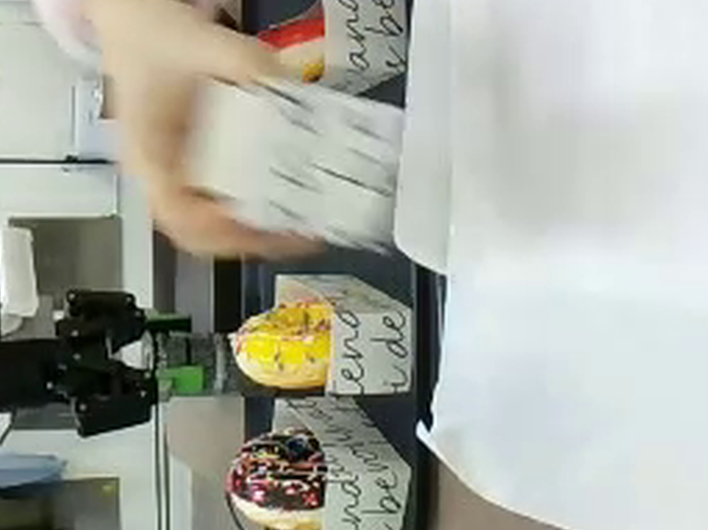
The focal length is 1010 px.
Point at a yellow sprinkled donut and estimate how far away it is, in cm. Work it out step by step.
Position in the image: (284, 345)
Opposite edges: (283, 306), (283, 387)
Size in pixels = 387 - 306 = 81 px
Physical size ≈ 4.5 cm
Depth = focal length × physical size / size in pixels = 1010 × 4.5 / 81 = 56.1 cm
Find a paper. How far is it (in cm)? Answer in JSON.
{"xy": [678, 26], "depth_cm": 33.4}
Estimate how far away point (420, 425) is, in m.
0.534
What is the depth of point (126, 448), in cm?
398.6
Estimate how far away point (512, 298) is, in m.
0.429
